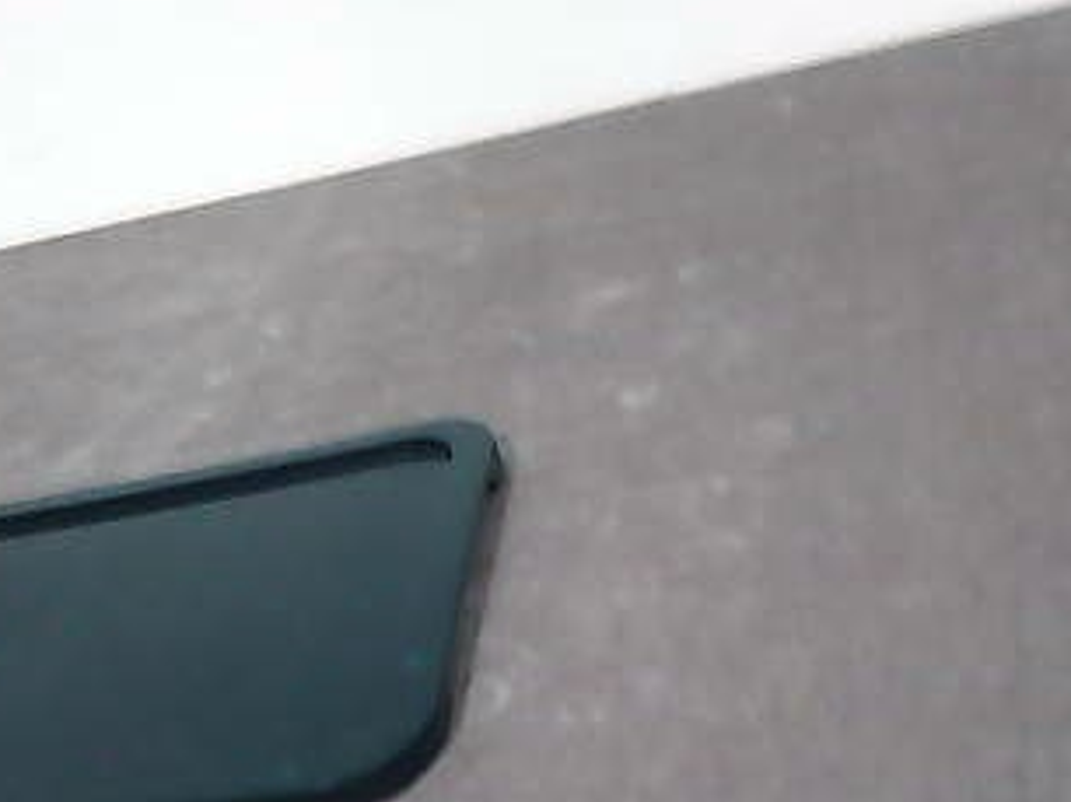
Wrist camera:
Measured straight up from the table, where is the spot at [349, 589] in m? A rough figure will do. Approximately 0.00 meters.
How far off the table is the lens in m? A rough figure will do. Approximately 0.20 meters.
